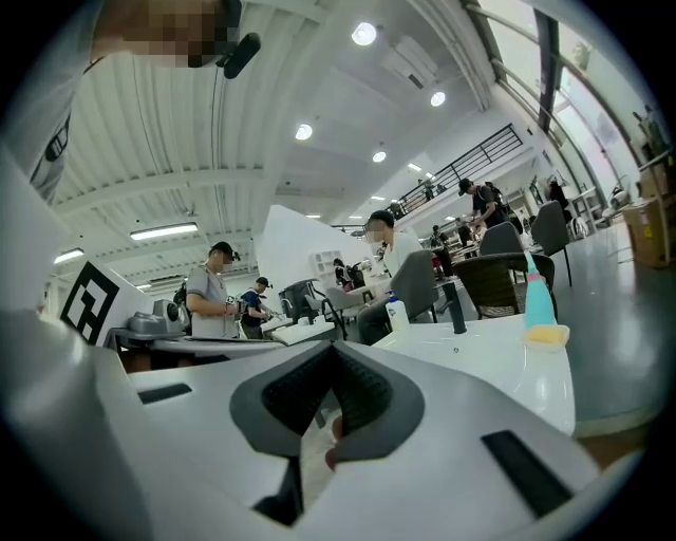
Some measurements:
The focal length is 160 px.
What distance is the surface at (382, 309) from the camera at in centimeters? about 99.6 centimeters
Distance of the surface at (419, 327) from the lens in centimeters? about 60.9 centimeters
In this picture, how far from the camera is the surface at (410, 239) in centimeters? about 107.5 centimeters
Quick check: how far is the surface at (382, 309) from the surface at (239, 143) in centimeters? about 225.7 centimeters
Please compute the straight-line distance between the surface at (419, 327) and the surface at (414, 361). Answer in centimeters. about 66.1 centimeters
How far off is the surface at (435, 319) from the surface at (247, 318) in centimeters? about 242.5 centimeters
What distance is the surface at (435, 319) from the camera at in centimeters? about 111.0 centimeters
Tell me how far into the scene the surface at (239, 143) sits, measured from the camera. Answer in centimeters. about 140.5 centimeters
